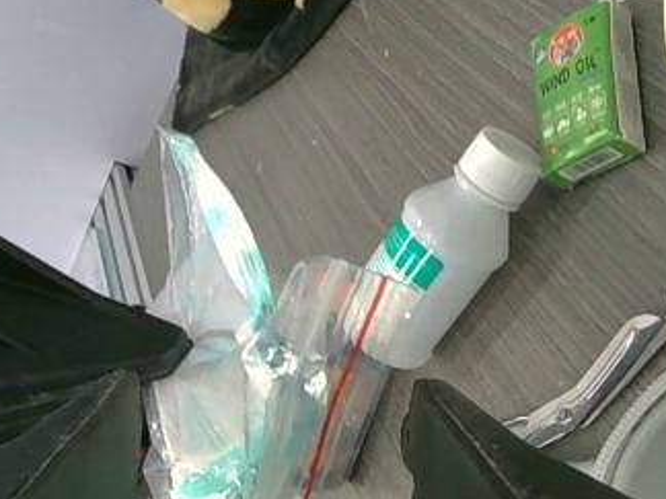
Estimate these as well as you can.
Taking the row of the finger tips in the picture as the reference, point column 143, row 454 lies below it.
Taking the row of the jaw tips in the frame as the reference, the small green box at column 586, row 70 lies above it.
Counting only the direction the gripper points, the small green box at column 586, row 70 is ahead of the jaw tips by 16.2 centimeters.
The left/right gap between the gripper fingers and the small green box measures 10.9 centimeters right.
